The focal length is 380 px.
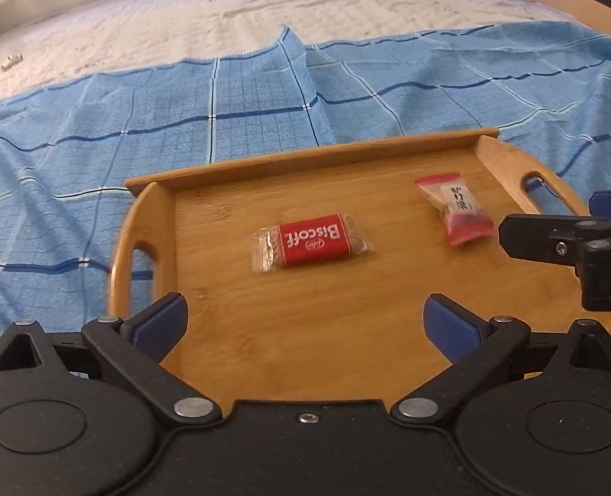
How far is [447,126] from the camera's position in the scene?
1.305 ft

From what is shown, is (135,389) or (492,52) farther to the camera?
(492,52)

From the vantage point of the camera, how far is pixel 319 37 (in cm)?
61.0

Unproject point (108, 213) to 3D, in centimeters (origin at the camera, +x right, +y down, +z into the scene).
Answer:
(-17.3, -2.6, 30.6)

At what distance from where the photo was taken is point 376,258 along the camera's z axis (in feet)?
0.889

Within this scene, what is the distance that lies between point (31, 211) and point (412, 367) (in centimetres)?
34.8

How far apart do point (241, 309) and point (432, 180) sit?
7.20 inches

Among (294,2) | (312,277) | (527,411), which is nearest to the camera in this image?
(527,411)

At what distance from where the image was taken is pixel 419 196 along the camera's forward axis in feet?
1.021

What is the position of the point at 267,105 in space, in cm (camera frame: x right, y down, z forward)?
(-4.4, -16.3, 41.8)

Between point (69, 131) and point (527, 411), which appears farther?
point (69, 131)

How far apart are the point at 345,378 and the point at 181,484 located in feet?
0.585

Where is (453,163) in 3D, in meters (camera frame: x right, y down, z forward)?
(0.143, -0.079, 0.344)

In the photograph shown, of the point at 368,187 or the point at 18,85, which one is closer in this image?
the point at 368,187

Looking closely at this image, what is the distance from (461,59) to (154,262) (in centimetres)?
54.6

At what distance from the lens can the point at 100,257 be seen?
0.875 ft

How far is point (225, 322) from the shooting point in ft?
0.780

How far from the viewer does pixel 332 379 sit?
21.4 cm

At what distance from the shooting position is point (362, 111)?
0.411m

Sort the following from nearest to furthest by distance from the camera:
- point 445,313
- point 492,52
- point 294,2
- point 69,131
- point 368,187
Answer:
point 445,313 → point 368,187 → point 69,131 → point 492,52 → point 294,2

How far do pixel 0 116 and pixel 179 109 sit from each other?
0.358 metres

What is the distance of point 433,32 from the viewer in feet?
2.035
